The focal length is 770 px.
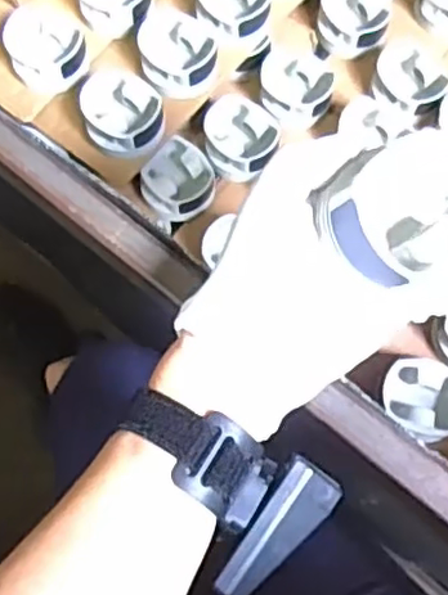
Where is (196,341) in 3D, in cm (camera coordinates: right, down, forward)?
(-1.3, 1.9, 35.0)

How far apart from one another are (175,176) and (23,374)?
0.404m

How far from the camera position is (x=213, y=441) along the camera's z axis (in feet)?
1.087

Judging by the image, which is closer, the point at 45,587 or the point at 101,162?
the point at 45,587

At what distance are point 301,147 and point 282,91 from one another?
44.4 centimetres

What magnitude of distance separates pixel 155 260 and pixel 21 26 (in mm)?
448

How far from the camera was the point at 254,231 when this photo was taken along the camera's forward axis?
1.197 feet

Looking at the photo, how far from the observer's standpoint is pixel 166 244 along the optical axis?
1.353ft

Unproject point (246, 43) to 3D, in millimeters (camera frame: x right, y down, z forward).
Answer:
(24, -267, 786)

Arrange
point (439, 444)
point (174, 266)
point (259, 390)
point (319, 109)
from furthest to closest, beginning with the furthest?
point (319, 109), point (439, 444), point (174, 266), point (259, 390)

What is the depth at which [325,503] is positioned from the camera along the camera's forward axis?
0.369 meters

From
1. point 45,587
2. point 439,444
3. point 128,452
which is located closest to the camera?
point 45,587

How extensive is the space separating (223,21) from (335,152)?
43.0 centimetres

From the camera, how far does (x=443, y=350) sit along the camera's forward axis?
0.725m

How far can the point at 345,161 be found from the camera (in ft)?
1.237

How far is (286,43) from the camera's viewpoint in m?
0.821

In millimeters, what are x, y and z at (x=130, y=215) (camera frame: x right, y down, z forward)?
(-51, -45, 415)

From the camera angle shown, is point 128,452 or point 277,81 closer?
point 128,452

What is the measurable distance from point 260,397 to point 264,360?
17mm

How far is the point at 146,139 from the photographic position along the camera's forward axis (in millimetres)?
718

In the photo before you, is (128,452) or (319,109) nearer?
(128,452)

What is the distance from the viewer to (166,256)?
411mm
